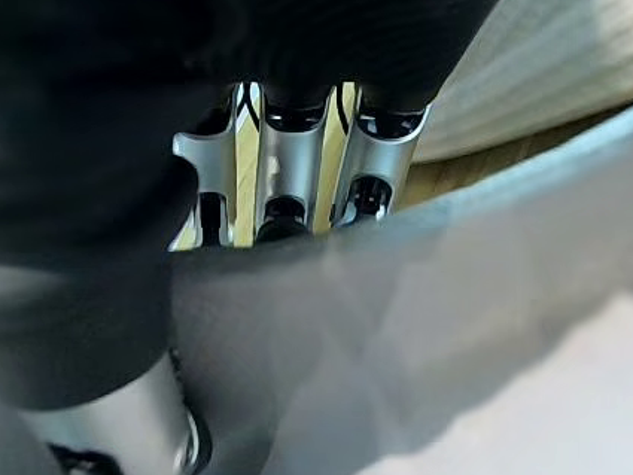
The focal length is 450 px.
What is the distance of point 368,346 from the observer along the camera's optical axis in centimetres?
10.6

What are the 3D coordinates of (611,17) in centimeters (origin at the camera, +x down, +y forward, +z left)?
(-4.9, 11.2, -6.5)

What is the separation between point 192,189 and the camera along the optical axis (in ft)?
0.21

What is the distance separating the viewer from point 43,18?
0.04 m

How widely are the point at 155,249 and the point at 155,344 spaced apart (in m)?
0.02

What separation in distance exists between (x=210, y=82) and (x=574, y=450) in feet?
0.34

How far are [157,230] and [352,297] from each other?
0.06 meters

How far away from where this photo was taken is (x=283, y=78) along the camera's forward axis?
0.07 metres

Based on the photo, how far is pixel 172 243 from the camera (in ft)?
0.21

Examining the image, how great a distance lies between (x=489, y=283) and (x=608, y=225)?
30 millimetres

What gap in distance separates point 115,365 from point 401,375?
0.07 meters

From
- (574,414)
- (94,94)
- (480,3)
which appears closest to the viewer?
(94,94)

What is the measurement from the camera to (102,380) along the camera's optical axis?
0.200 feet

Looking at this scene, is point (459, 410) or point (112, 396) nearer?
point (112, 396)

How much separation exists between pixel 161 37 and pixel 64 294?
0.104 ft

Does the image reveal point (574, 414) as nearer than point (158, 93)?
No

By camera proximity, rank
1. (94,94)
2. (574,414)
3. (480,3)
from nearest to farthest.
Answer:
(94,94)
(480,3)
(574,414)

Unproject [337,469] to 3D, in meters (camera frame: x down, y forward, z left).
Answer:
(0.052, 0.102, -0.004)

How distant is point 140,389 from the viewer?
0.216ft

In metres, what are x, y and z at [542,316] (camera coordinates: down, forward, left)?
(0.019, 0.115, -0.052)

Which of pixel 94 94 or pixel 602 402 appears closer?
pixel 94 94

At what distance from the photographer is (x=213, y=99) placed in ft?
0.21

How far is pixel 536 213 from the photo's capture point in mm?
112
